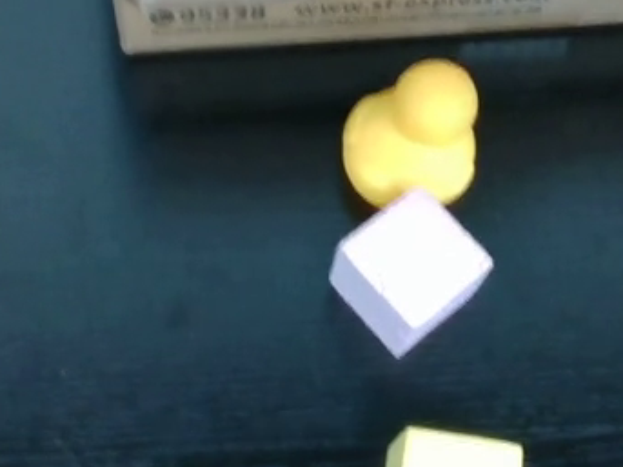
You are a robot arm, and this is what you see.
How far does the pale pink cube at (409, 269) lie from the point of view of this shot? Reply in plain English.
The range from the camera to the pale pink cube at (409, 269) is 35cm.

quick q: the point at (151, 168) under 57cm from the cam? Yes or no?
Yes

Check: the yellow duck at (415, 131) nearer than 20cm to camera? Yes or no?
No

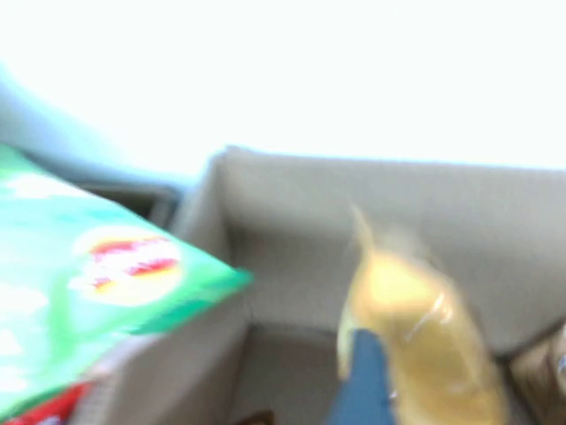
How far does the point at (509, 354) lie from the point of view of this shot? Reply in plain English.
The range from the camera to the point at (509, 354) is 38cm.

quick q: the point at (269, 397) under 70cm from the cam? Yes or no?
Yes

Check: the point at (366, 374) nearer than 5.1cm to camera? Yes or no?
No

